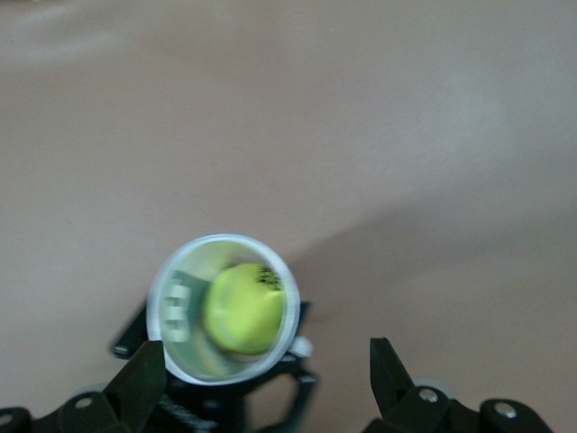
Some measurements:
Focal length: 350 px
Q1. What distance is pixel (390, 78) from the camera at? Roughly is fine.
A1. I'd estimate 38 cm.

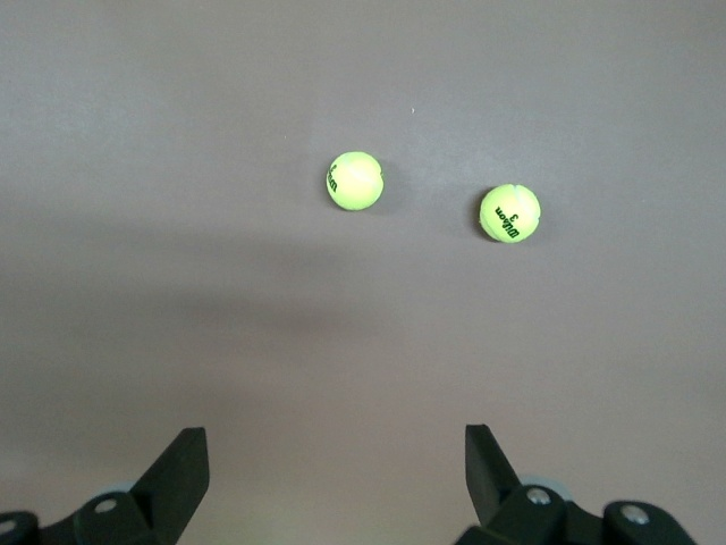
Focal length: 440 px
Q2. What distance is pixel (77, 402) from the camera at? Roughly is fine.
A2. I'd estimate 61 cm.

